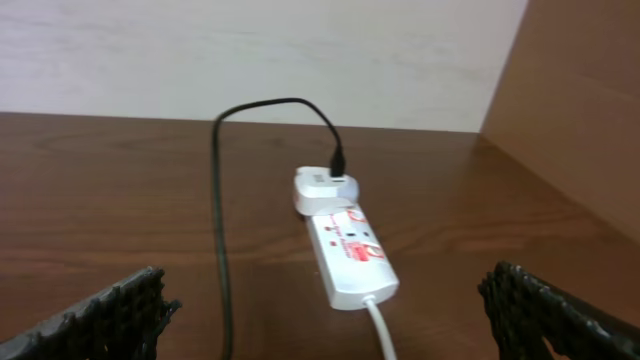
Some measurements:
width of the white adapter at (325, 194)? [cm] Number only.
7.1
